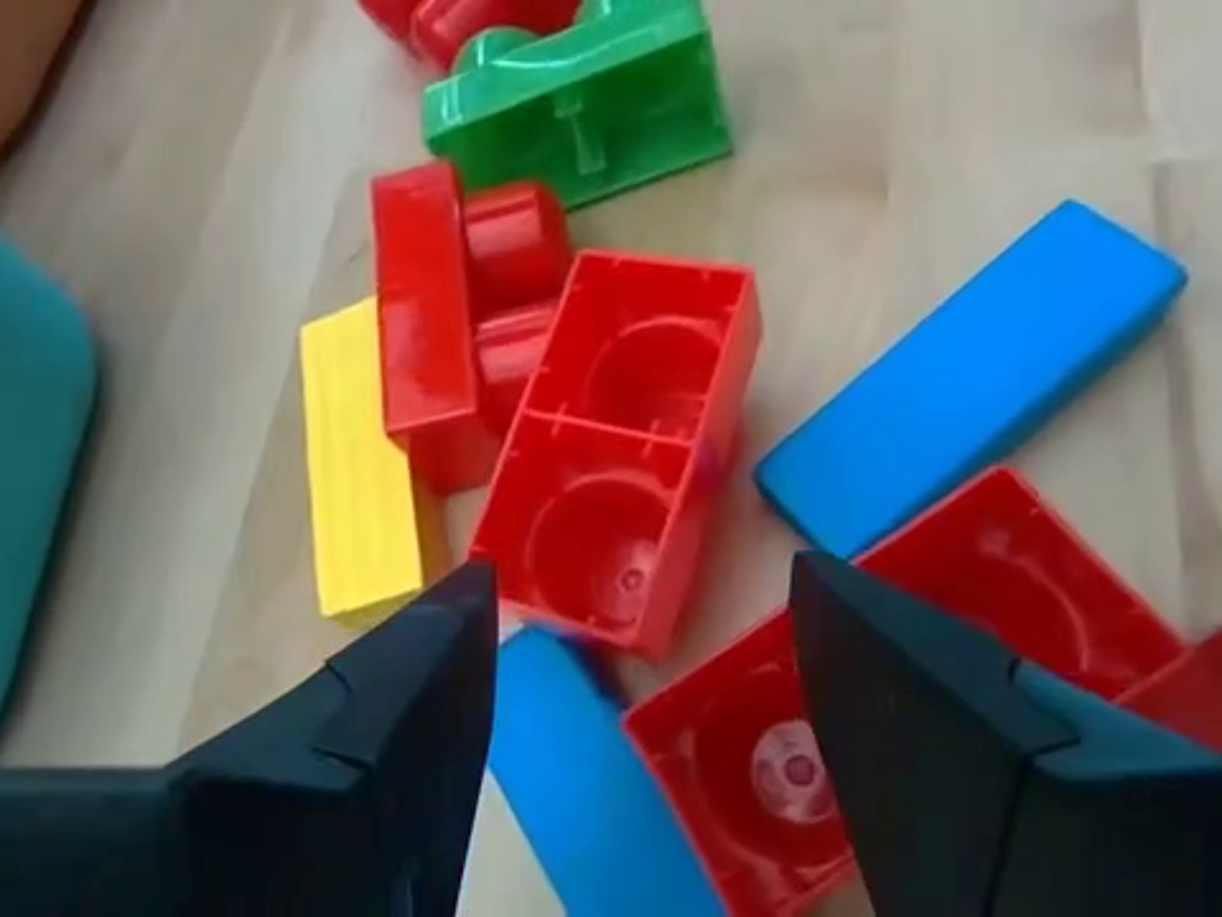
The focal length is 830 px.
**Suppose someone pokes the blue bar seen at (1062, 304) so it slides right in the picture; does it go toward the centre or away from the centre of the frame?**
Away from the centre.

**Suppose the image is cut down the middle and the two halves trade places. Would the blue bar then sit in the left-hand half?**
Yes.

